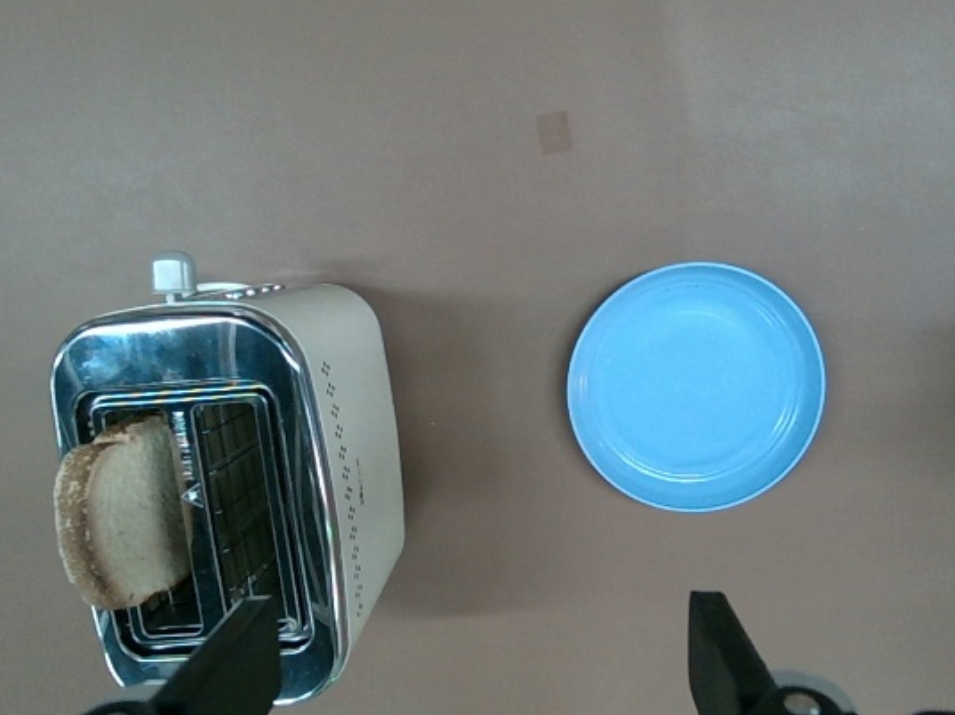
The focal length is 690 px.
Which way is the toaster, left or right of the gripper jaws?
Left
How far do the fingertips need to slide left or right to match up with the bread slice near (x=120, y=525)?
211 millimeters left
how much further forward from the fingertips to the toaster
Approx. 217 millimeters
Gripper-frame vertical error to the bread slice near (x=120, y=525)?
52 millimeters down
